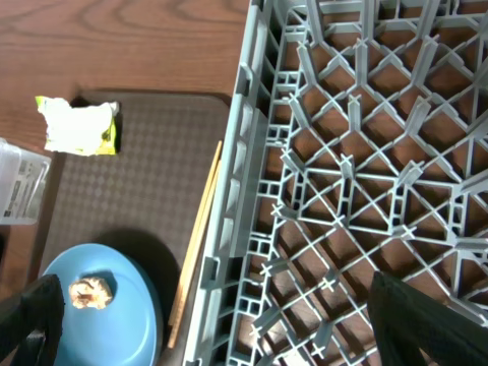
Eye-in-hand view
[request] wrist view, how much up or down to line the jaws with the blue plate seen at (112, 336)? Report lengths in cm. Return JSON. Use signs: + is down.
[reply] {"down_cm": 30.2}
[request] How much reach is still needed along the approach axis to get level with the blue plate? Report lengths in cm. Return JSON.
[reply] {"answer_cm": 24.3}
[request] Which way to the blue plate from the tool tip, left or right? Return JSON.
[reply] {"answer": "left"}
